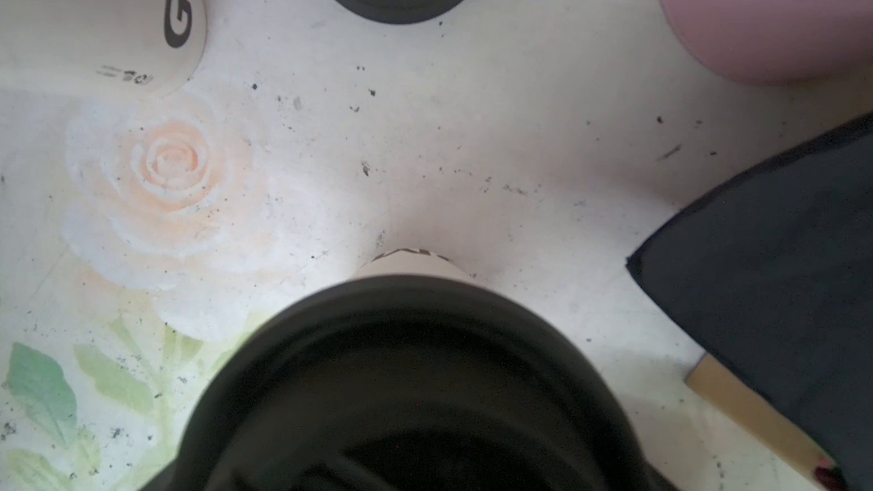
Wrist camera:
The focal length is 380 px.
The black napkin near (x=824, y=289) sideways from the fingers: how far? No need to be exact. Reply in plain English.

The lateral offset of the black napkin near (x=824, y=289) from the gripper fingertips is 130 mm right.

How far ahead, along the approach direction, is the black napkin near (x=824, y=289) from the gripper fingers? No need to be exact. Reply in plain English.

The gripper's remaining advance to be level with the black napkin near (x=824, y=289) is 37 mm.

Using the camera on my hand, how far up or down is the black napkin near (x=824, y=289) from where I point? No need to be exact. Reply in plain English.

Seen from the wrist camera, the black napkin near (x=824, y=289) sits off the gripper axis vertically, at 20 mm up.

